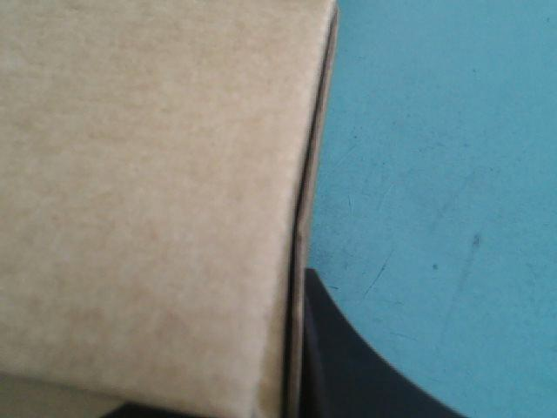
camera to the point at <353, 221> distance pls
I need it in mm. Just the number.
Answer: 322
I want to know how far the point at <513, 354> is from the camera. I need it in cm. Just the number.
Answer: 29.2
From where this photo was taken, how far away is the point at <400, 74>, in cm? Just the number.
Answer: 36.0
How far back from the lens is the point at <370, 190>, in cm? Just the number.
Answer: 32.9
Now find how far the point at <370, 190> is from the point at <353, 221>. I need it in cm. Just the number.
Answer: 2.8
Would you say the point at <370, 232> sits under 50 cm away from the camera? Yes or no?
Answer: yes
